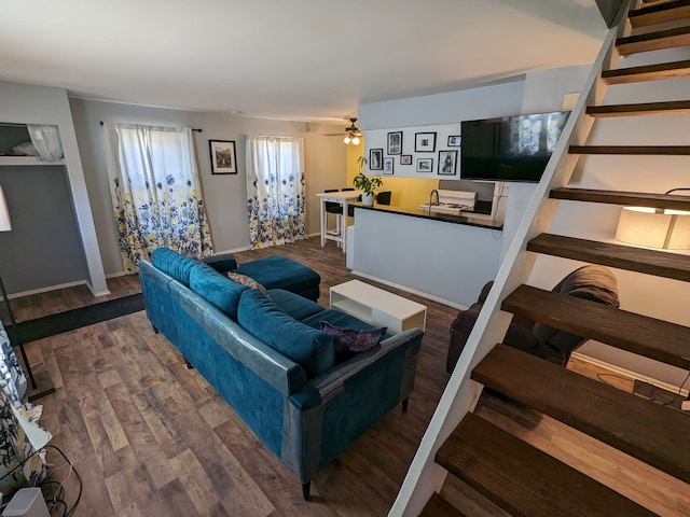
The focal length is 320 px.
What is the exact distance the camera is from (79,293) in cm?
403

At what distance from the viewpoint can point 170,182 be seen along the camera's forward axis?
4699mm

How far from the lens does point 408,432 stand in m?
2.04

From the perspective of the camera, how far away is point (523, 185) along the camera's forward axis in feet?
9.93

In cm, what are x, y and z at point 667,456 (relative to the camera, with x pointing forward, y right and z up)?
(69, 69, -42)

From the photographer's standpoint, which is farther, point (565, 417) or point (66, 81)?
point (66, 81)

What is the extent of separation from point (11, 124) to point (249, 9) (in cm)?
333

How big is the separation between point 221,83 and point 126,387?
2.66m

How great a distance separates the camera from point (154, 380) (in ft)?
8.13

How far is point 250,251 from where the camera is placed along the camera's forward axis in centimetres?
584

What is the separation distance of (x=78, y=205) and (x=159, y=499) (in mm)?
3320

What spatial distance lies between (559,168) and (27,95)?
4.48m

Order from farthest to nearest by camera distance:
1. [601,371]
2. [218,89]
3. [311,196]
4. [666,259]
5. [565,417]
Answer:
1. [311,196]
2. [218,89]
3. [601,371]
4. [666,259]
5. [565,417]

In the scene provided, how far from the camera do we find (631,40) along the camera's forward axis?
141 centimetres

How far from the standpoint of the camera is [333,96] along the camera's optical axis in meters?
3.54

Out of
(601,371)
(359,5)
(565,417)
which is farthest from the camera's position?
(601,371)

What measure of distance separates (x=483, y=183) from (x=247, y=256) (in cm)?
420

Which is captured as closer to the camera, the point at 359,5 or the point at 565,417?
the point at 565,417

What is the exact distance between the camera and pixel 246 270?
3.52 metres

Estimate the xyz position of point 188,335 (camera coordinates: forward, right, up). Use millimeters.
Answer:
(2342, -1144, -562)

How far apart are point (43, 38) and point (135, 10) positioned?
0.82 m

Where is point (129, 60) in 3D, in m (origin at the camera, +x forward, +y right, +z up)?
(2.24, -1.50, 1.38)

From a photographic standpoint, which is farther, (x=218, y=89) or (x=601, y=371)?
(x=218, y=89)
